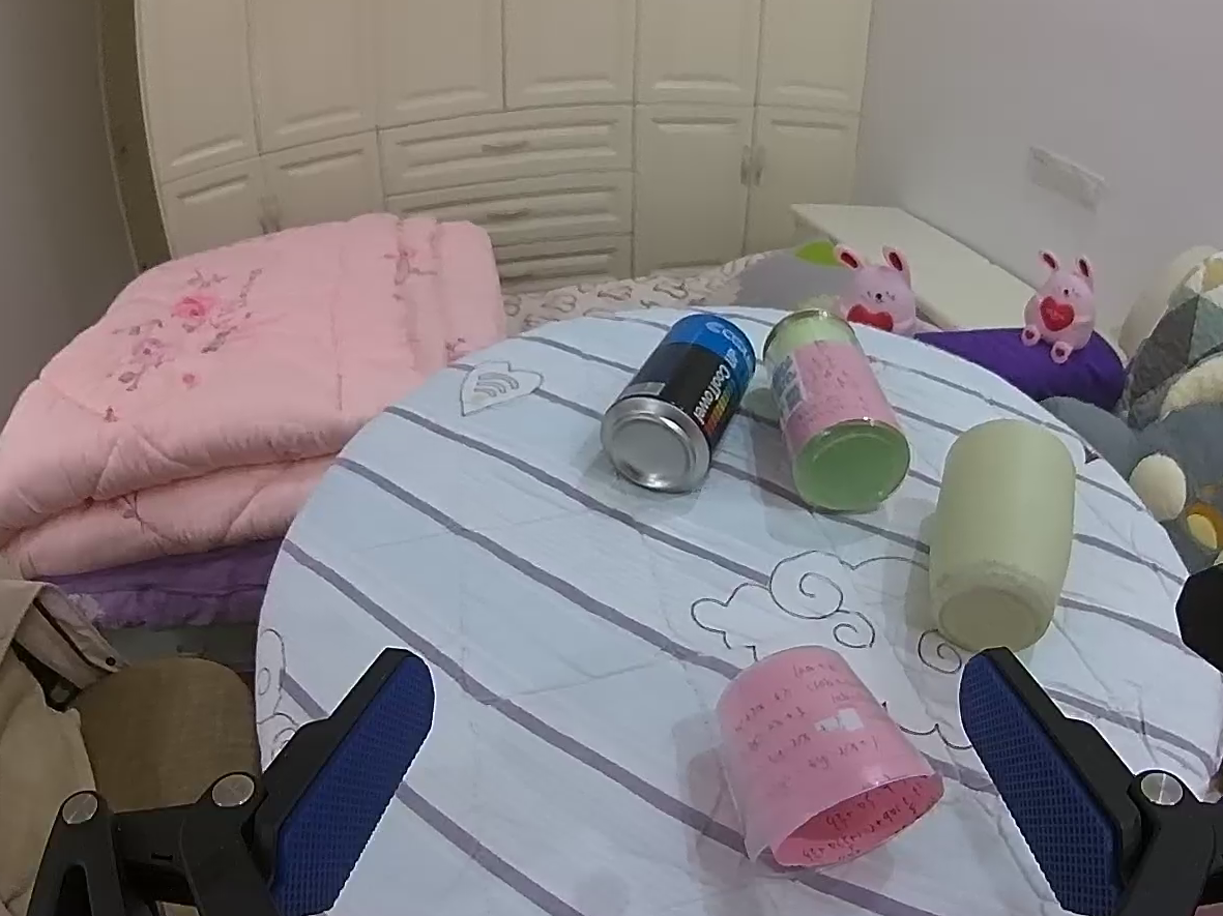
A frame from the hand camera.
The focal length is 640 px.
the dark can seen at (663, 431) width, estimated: 6 centimetres
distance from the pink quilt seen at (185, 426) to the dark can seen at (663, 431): 71 centimetres
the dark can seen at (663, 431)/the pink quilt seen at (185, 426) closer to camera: The dark can
